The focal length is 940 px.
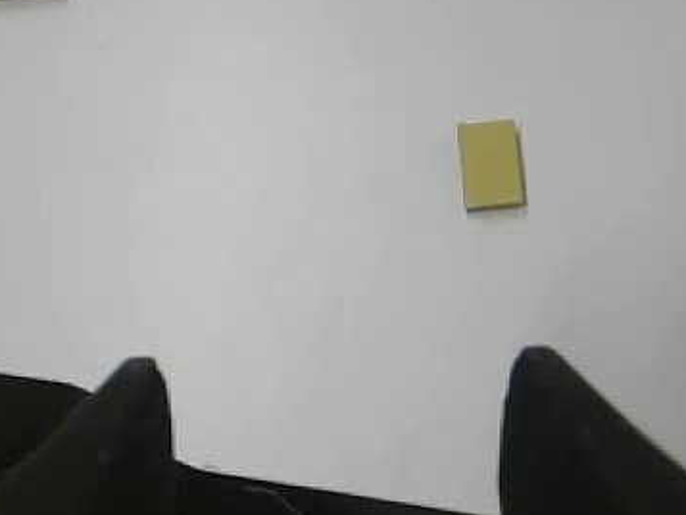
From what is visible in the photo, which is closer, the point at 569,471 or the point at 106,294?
the point at 569,471

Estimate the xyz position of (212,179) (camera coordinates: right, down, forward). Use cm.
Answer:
(-5.1, -3.0, 36.4)

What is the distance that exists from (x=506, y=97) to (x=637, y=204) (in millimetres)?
63

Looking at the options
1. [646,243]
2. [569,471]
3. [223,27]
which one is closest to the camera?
[569,471]

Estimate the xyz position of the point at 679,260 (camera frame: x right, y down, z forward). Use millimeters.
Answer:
(121, 1, 341)

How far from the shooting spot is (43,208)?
0.370m

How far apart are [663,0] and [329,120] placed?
0.134m

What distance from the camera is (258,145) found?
0.363 meters

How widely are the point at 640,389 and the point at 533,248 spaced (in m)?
0.062

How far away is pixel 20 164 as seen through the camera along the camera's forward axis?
37.3 centimetres

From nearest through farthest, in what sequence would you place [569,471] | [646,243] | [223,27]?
[569,471] < [646,243] < [223,27]

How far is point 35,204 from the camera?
0.371 metres

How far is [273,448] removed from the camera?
1.148 feet

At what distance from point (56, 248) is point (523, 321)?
181 millimetres

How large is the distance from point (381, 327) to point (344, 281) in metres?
0.022

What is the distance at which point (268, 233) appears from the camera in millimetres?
359

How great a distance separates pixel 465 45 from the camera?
36.0 centimetres

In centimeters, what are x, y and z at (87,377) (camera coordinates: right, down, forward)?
(-9.7, 4.5, 36.0)

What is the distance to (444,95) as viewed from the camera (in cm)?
35.8

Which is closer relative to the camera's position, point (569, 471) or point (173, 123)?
point (569, 471)

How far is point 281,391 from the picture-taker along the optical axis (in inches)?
13.84

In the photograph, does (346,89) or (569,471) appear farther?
(346,89)

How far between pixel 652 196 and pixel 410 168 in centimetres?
8.9
